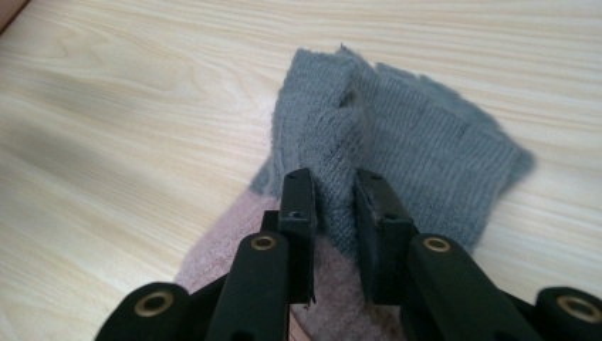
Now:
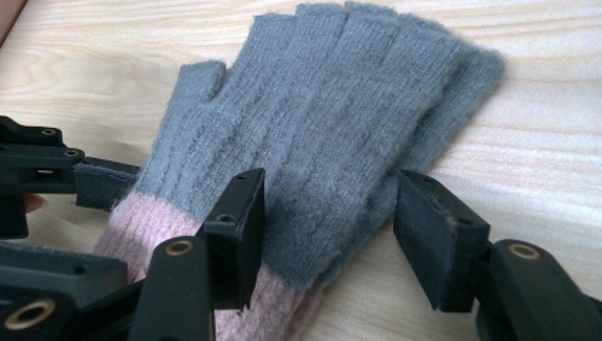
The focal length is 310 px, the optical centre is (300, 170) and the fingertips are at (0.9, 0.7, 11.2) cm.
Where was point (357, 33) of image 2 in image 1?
[436, 116]
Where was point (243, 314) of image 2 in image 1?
[310, 308]
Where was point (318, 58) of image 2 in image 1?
[406, 126]
